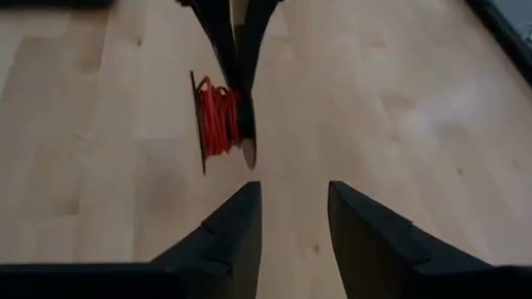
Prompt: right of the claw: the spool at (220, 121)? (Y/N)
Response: N

